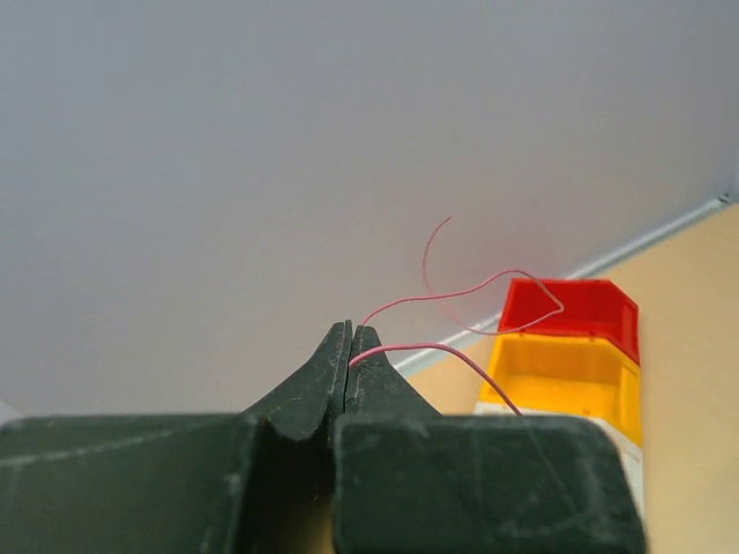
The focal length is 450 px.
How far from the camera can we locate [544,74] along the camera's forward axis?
1.955 ft

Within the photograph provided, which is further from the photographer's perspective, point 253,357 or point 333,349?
point 253,357

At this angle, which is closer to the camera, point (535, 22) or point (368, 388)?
point (368, 388)

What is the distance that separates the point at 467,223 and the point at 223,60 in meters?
0.386

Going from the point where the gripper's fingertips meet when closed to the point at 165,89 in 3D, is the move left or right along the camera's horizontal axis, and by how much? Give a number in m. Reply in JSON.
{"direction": "left", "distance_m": 0.202}

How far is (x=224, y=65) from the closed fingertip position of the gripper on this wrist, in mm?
417

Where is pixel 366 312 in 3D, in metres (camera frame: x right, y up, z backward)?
(-0.009, -0.043, -0.682)

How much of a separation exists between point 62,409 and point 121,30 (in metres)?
0.460

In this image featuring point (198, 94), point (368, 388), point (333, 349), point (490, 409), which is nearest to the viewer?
point (368, 388)

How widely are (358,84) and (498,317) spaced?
0.450 metres

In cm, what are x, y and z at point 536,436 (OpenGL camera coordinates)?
(1.2, -1.1, -3.3)

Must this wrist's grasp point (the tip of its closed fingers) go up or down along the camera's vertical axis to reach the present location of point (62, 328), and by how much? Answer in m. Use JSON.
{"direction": "down", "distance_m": 0.037}

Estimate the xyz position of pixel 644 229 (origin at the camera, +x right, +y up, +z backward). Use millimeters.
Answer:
(496, 99, -816)

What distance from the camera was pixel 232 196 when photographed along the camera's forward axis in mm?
527

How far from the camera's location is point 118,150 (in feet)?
1.507

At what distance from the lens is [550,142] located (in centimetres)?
65.1

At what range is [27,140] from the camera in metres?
0.426

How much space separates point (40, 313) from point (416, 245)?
0.474 m

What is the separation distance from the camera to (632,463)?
0.482 meters

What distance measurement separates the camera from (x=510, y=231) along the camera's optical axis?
706 millimetres

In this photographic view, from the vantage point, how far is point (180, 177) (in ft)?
1.624

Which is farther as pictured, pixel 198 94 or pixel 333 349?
pixel 198 94

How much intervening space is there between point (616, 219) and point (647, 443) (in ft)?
1.318

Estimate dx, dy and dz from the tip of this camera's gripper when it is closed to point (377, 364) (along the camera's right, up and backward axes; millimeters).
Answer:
(7, -3, 42)

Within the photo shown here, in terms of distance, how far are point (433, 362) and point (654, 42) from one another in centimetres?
56.6

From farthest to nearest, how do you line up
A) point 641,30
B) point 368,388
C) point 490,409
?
point 641,30 → point 490,409 → point 368,388

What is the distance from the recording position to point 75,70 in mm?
415
